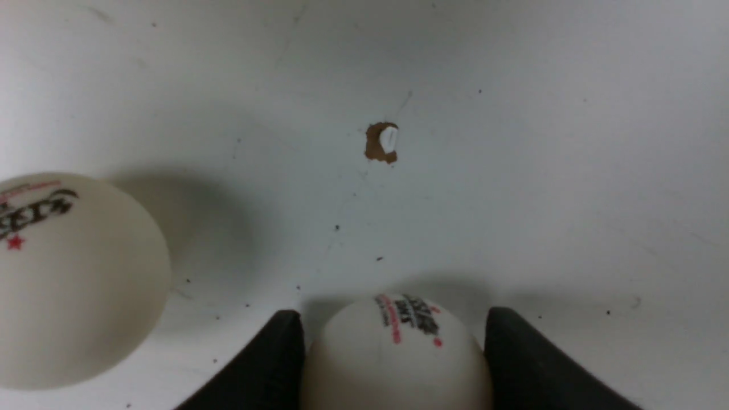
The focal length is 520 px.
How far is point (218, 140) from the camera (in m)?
0.117
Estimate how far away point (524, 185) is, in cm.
13.0
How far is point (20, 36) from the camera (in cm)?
10.9
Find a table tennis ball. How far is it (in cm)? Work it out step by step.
Location: (84, 257)
Opposite edges: (85, 177), (85, 378)
Span in pixels = 378 - 177 = 201 px
True span ≈ 3.5 cm
Distance = focal length · true span / span in pixels = 520 · 3.5 / 201 = 9.1 cm
